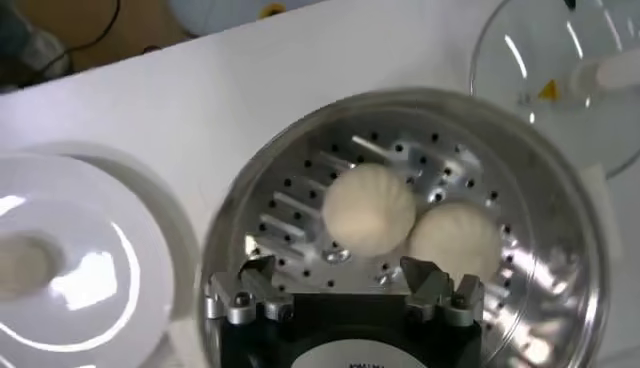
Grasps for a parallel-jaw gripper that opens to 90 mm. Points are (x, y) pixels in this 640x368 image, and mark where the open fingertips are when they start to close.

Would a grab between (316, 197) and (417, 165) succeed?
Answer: No

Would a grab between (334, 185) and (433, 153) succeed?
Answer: No

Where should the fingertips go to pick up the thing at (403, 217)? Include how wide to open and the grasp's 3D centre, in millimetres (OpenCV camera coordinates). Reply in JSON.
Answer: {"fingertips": [[330, 247], [403, 168]], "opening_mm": 90, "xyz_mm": [36, 17, 278]}

